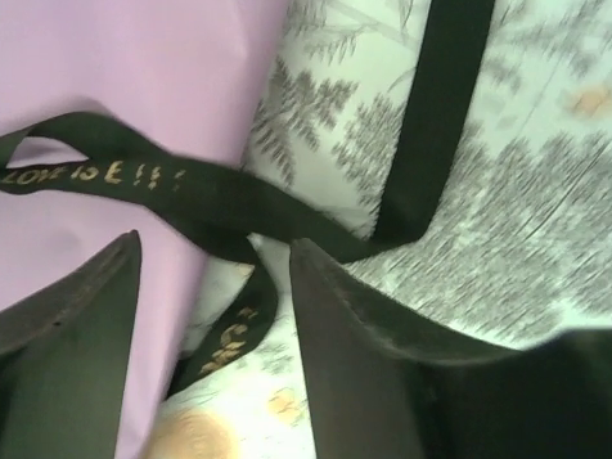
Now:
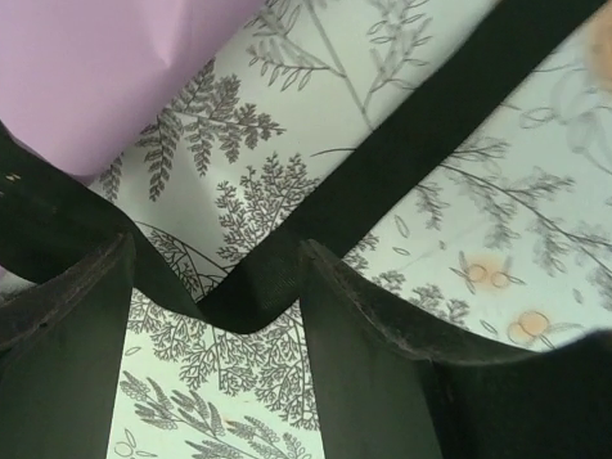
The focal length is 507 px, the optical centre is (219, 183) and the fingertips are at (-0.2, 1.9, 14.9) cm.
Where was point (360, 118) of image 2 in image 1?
[404, 48]
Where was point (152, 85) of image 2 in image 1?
[243, 69]
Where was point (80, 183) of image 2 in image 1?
[225, 167]
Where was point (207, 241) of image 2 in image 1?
[347, 196]
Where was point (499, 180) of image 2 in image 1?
[548, 21]
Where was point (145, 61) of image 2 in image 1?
[230, 59]
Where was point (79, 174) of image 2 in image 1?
[223, 155]
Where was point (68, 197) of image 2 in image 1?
[221, 178]
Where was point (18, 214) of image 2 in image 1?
[192, 198]
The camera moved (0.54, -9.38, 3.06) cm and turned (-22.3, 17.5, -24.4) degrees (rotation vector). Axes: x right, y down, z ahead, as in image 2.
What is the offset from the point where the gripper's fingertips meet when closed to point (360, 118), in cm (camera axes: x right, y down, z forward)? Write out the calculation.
Match in image 1: (404, 48)
Lens distortion: small
Without the rotation = (404, 48) rotated by (22.3, -17.5, 24.4) degrees = (345, -102)
Parallax in y = -102 - 118 = -220 px
Pixels from centre = -102 - 183 = -285 px
Depth = (focal length * move down - pixels from centre * move ahead) / parallax = (507 * (-9.38) - (-285) * 3.06) / (-220) = (-4755.66 - (-872.1)) / (-220) = -3883.56 / (-220) = 17.7 cm
Right of the camera = (x - centre x) * depth / focal length = (360 - 219) * 17.7 / 507 = 4.9 cm
Down from the camera = (y - centre y) * depth / focal length = (118 - 183) * 17.7 / 507 = -2.3 cm
Offset = (right, down, depth) - fingertips = (4.9, -2.3, 17.7) - (-0.2, 1.9, 14.9) = (5.1, -4.2, 2.8) cm
Between the fingers? no
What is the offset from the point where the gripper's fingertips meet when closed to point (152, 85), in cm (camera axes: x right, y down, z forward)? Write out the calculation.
Match in image 1: (243, 69)
Lens distortion: small
Without the rotation = (243, 69) rotated by (22.3, -17.5, 24.4) degrees = (182, -181)
Parallax in y = -181 - 85 = -266 px
Pixels from centre = -181 - 183 = -364 px
Depth = (focal length * move down - pixels from centre * move ahead) / parallax = (507 * (-9.38) - (-364) * 3.06) / (-266) = (-4755.66 - (-1113.84)) / (-266) = -3641.82 / (-266) = 13.7 cm
Right of the camera = (x - centre x) * depth / focal length = (152 - 219) * 13.7 / 507 = -1.8 cm
Down from the camera = (y - centre y) * depth / focal length = (85 - 183) * 13.7 / 507 = -2.6 cm
Offset = (right, down, depth) - fingertips = (-1.8, -2.6, 13.7) - (-0.2, 1.9, 14.9) = (-1.6, -4.5, -1.2) cm
Between the fingers? no
